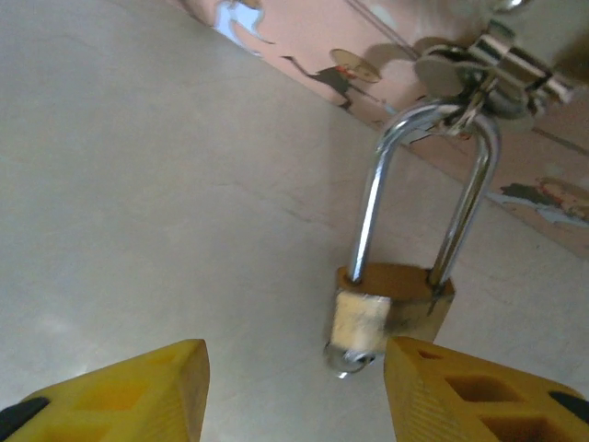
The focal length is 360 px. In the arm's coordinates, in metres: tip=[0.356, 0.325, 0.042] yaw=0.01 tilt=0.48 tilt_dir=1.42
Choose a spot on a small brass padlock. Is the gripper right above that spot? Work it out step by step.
Small brass padlock: at (390, 312)
Spot straight below the gripper: (289, 330)
Error right in the picture ≈ 0.024 m
Error up in the picture ≈ 0.012 m
Picture right, in the arm's axes = (cos(yaw), sin(yaw)) = (cos(0.01), sin(0.01)) = (1.000, 0.010)
Picture up, in the arm's axes = (-sin(yaw), cos(yaw)) = (-0.010, 1.000)
Move = error right * picture right + error up * picture up = 0.024 * (1.000, 0.010) + 0.012 * (-0.010, 1.000) = (0.024, 0.012) m
New position = tip + move = (0.356, 0.325) + (0.024, 0.012) = (0.380, 0.337) m
Length of the move = sqrt(0.024^2 + 0.012^2) = 0.027 m
Lined up (within 0.02 m)? 0.027 >= 0.02, so no
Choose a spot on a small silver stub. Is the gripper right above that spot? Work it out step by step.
Small silver stub: at (348, 357)
Spot straight below the gripper: (289, 330)
Error right in the picture ≈ 0.017 m
Error up in the picture ≈ -0.006 m
Picture right, in the arm's axes = (cos(yaw), sin(yaw)) = (cos(0.01), sin(0.01)) = (1.000, 0.010)
Picture up, in the arm's axes = (-sin(yaw), cos(yaw)) = (-0.010, 1.000)
Move = error right * picture right + error up * picture up = 0.017 * (1.000, 0.010) + (-0.006) * (-0.010, 1.000) = (0.017, -0.006) m
New position = tip + move = (0.356, 0.325) + (0.017, -0.006) = (0.373, 0.319) m
Length of the move = sqrt(0.017^2 + (-0.006)^2) = 0.018 m
Lined up (within 0.02 m)? 0.018 < 0.02, so yes
